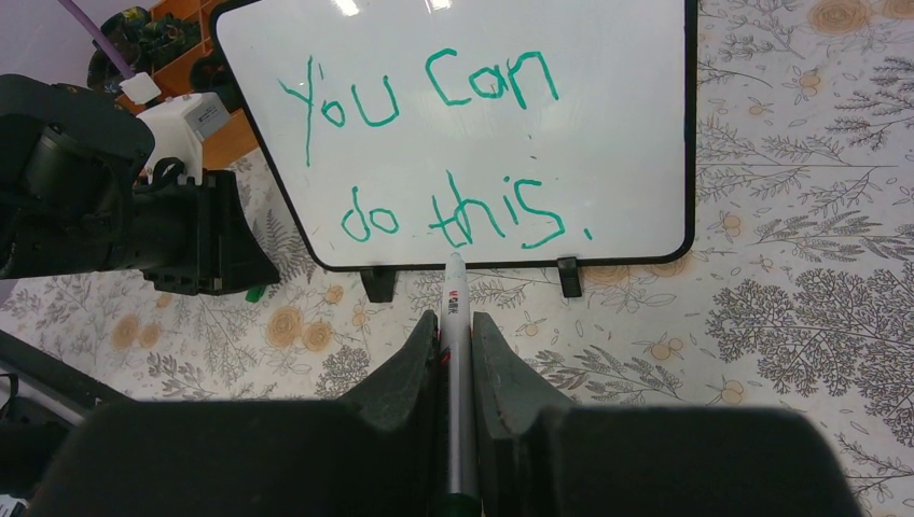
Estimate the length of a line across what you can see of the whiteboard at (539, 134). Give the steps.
True size ≈ 29.5 cm
Opposite edges: (259, 134), (693, 134)
Apparent size = 693 − 259 = 434 px
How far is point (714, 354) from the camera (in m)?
0.30
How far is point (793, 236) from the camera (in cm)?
30.8
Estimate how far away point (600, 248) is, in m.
0.31
